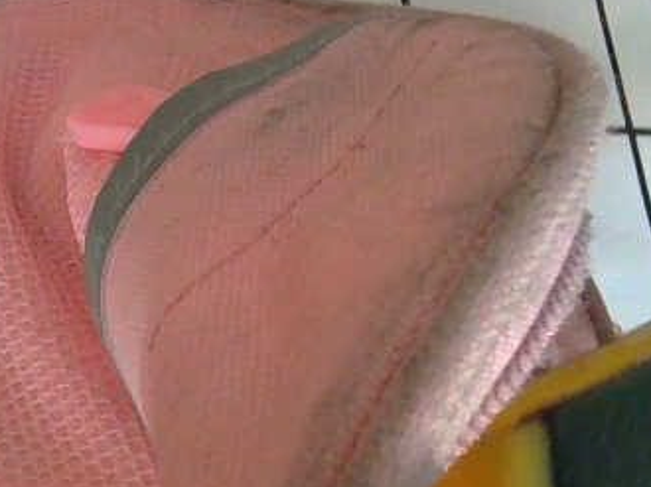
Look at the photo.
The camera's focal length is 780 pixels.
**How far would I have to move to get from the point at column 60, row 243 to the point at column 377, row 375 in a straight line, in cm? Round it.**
My estimate is 12 centimeters.

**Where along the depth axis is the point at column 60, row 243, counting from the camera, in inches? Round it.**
Its depth is about 7 inches.

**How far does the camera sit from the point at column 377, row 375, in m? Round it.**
The point at column 377, row 375 sits about 0.07 meters away.

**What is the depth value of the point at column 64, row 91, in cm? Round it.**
Around 19 centimeters.

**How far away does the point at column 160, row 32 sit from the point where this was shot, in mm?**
Close to 194 millimeters.

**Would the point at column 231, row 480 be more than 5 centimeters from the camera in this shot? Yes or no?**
Yes.

